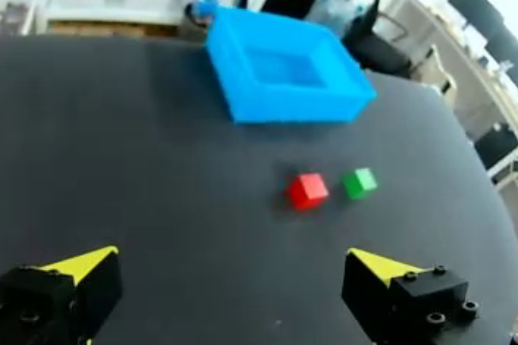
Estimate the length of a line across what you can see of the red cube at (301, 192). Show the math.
True size ≈ 4.4 cm
Opposite edges: (289, 197), (325, 184)
Apparent size = √((325 - 289)² + (197 - 184)²) = 38 px
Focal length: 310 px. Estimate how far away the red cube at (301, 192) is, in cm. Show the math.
Distance from the camera = focal length × true size / apparent size = 310 × 4.4 / 38 = 35.9 cm
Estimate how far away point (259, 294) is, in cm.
27.1
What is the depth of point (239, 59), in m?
0.365
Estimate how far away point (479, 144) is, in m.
1.851
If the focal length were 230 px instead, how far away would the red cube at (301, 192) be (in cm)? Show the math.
Distance from the camera = focal length × true size / apparent size = 230 × 4.4 / 38 = 26.6 cm
